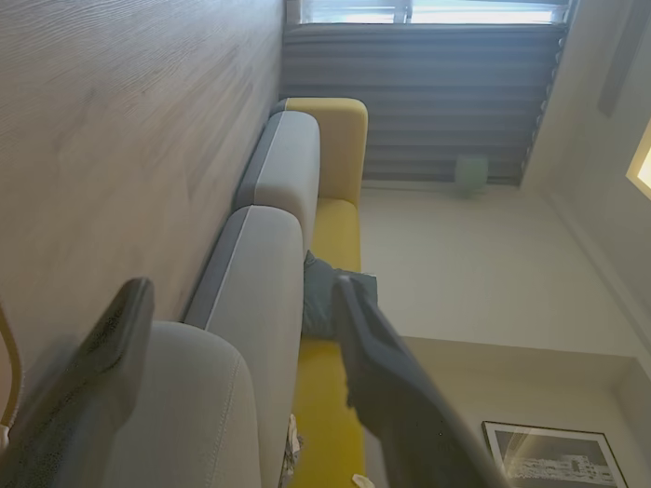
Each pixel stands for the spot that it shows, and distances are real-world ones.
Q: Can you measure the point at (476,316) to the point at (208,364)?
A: around 2.28m
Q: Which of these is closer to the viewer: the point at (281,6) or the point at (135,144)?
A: the point at (135,144)
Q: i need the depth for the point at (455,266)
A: around 3.10m
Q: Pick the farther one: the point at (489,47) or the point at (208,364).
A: the point at (489,47)
